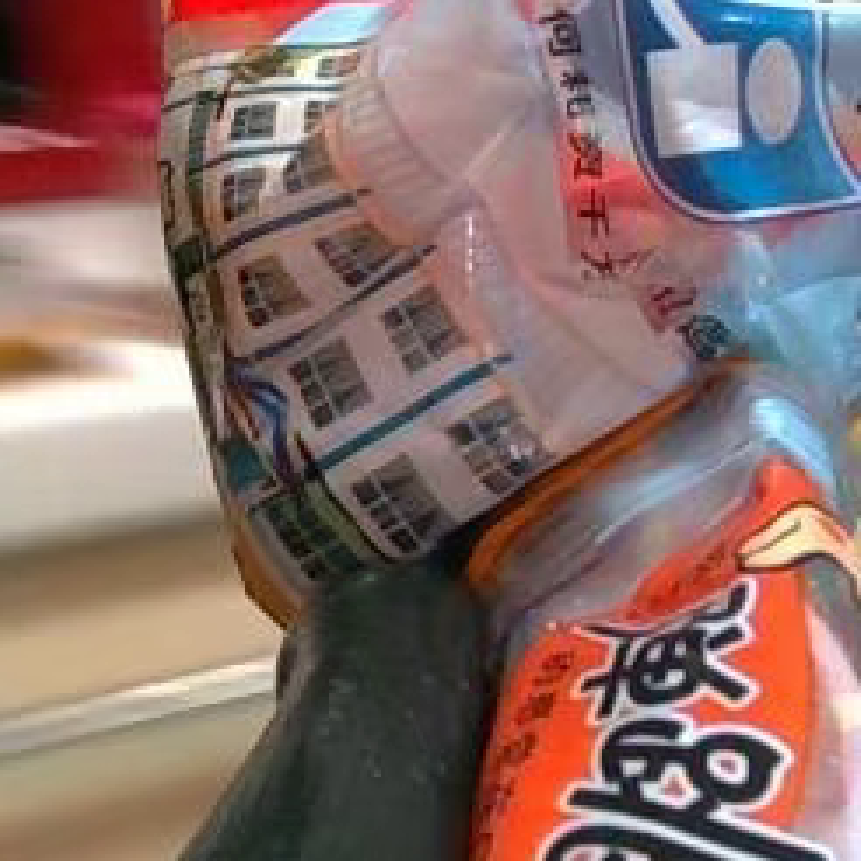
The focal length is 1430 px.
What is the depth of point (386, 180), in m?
0.08
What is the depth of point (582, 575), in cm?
7.6
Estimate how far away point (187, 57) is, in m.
0.09
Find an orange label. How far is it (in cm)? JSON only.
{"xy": [652, 729], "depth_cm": 6.5}
